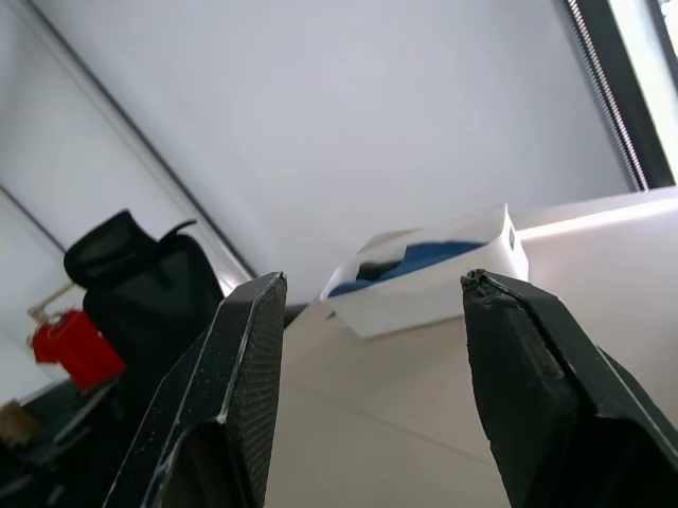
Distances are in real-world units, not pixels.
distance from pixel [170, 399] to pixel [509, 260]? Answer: It comes to 44.6 cm.
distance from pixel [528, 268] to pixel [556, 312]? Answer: It comes to 48.7 cm.
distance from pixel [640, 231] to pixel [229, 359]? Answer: It comes to 52.3 cm.
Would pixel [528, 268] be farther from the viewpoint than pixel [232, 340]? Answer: Yes.
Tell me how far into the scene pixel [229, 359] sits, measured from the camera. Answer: Somewhere near 6.4 cm.
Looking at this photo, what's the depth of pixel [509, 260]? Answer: Depth: 45.1 cm.
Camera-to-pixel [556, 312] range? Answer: That's 7.2 cm.
